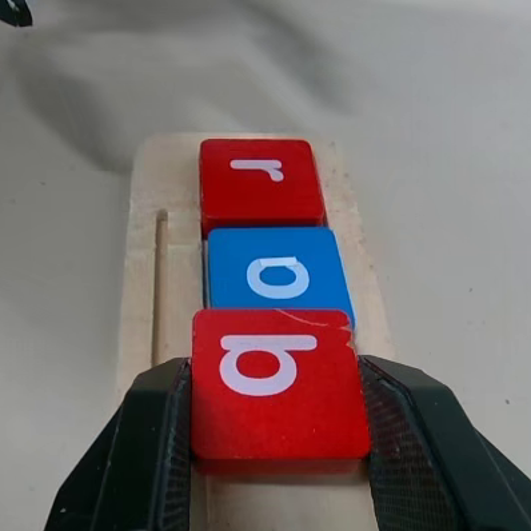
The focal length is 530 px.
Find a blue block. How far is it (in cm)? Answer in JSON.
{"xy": [263, 267], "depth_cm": 11.5}
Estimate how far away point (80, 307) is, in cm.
12.5
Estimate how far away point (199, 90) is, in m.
0.179
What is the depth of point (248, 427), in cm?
8.7
